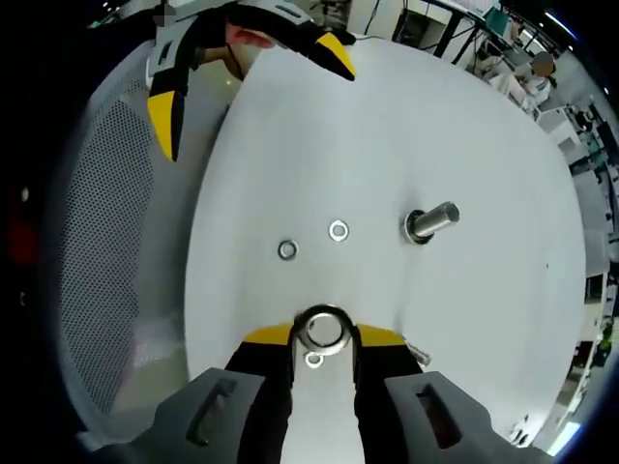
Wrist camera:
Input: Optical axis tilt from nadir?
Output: roughly 12 degrees
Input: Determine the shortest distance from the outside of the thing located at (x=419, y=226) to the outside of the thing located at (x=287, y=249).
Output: roughly 9.9 cm
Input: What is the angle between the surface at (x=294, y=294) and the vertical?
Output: roughly 90 degrees
